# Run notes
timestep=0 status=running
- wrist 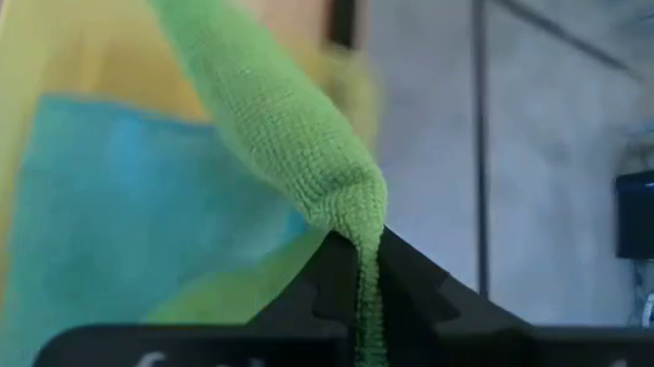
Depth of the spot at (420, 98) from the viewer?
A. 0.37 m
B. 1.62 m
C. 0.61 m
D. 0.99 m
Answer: B.
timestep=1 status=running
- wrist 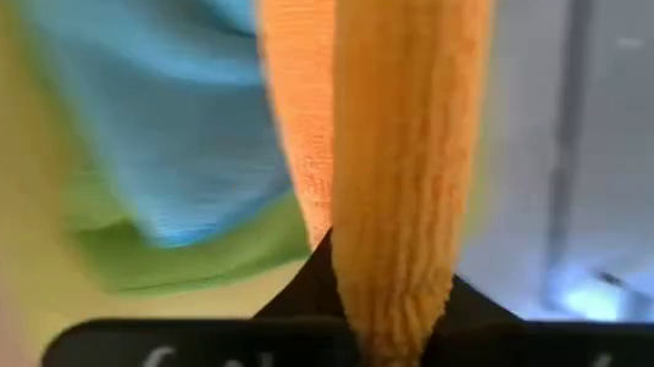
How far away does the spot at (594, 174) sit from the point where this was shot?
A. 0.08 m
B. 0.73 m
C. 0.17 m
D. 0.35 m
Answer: D.
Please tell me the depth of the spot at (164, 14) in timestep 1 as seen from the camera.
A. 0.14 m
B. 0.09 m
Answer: A.
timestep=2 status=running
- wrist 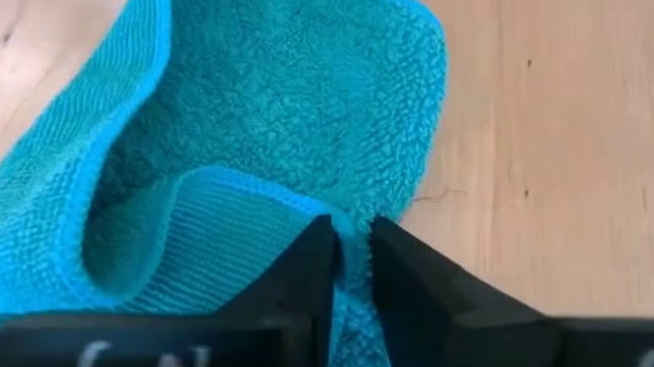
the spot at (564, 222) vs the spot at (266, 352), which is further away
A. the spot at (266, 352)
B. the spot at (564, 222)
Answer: B.
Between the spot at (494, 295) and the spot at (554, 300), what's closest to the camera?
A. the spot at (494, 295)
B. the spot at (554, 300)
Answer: A.
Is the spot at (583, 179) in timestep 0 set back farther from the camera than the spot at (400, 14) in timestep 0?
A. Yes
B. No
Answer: A.
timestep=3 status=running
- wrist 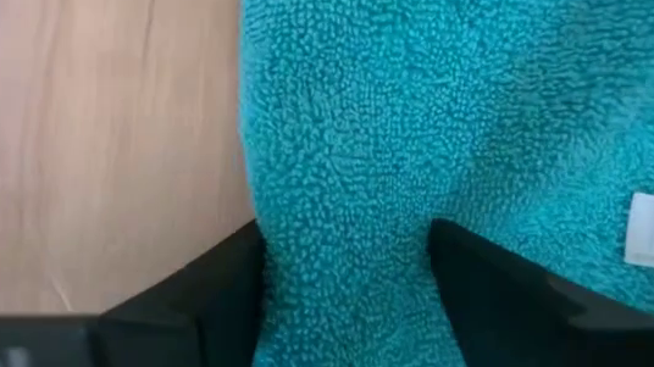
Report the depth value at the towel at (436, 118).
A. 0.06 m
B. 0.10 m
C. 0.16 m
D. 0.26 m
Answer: B.
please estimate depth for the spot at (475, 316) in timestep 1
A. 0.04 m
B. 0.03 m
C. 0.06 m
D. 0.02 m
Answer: C.
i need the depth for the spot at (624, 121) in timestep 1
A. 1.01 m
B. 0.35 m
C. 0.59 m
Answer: B.
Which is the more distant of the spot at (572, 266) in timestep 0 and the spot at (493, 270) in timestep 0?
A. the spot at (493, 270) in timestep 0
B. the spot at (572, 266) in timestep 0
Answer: B.
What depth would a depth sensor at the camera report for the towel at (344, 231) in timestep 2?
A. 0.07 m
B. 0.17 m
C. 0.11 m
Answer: C.
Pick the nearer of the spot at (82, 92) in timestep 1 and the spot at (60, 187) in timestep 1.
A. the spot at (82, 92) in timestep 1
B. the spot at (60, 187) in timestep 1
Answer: A.
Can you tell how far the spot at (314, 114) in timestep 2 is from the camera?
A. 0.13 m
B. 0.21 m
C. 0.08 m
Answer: A.
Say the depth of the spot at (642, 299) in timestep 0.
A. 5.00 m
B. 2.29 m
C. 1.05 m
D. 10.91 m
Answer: B.
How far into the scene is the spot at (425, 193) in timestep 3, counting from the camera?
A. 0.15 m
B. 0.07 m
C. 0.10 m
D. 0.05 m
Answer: C.
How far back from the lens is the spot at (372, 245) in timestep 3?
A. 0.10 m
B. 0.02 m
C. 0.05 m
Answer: A.
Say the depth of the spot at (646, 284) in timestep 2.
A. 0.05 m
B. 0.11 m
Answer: B.
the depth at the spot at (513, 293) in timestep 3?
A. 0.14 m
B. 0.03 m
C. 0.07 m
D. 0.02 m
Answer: C.
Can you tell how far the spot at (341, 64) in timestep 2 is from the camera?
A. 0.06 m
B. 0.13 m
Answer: B.
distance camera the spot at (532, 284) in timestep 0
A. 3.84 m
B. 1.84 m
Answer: B.
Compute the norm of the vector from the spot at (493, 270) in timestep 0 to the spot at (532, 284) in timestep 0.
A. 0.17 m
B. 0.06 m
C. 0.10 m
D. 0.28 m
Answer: D.
